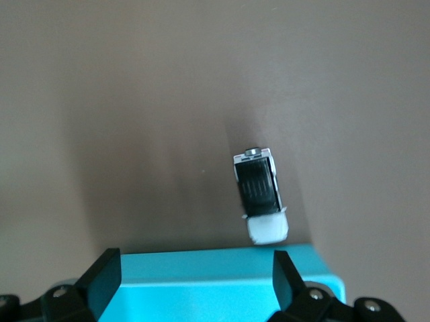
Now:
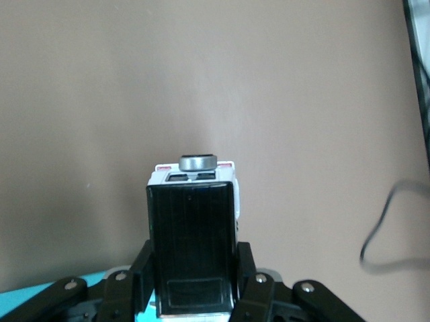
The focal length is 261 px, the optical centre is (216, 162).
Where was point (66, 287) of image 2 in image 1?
on the gripper
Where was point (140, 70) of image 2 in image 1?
[262, 65]
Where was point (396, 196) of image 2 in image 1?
out of view
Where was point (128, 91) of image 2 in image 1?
[249, 85]
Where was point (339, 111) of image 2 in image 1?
out of view
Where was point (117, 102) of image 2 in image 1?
[237, 95]
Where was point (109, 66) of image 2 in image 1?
[233, 61]
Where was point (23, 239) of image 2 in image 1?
[143, 211]
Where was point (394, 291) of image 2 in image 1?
out of view
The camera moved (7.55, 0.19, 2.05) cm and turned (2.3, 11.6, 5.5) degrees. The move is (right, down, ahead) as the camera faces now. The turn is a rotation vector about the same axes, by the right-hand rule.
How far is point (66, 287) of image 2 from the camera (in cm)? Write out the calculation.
Match in image 1: it moves with the camera, so can't triangulate
Depth ≈ 10.6 cm
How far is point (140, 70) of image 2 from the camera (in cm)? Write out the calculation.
Match in image 1: (262, 65)
Lens distortion: small
Corrected for the turn = (262, 65) rotated by (-2.3, -11.6, -5.5) degrees = (200, 76)
Disparity in x = 200 - 140 = 60 px
Pixels from centre = 200 - 216 = -16 px
Depth = (focal length · move right - pixels from centre · move ahead) / disparity = (261 · 7.55 - (-16) · 2.05) / 60 = (1970.55 - (-32.8)) / 60 = 2003.35 / 60 = 33.4 cm
